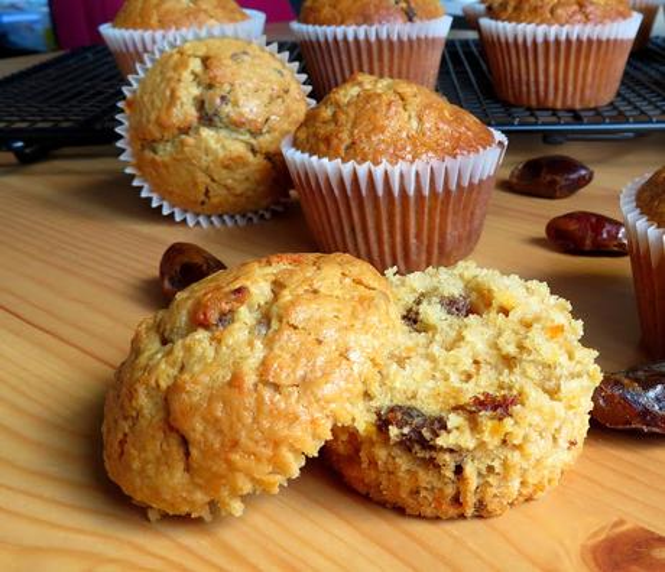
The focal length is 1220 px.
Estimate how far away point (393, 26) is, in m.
0.491
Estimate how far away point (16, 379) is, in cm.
32.8
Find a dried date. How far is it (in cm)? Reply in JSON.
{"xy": [550, 176], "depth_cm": 43.1}
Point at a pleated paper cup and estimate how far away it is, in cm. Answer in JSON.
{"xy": [398, 204], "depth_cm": 36.8}
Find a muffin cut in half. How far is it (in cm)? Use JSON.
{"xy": [470, 396], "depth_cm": 27.0}
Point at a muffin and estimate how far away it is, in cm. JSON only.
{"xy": [245, 382], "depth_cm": 26.5}
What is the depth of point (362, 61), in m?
0.510
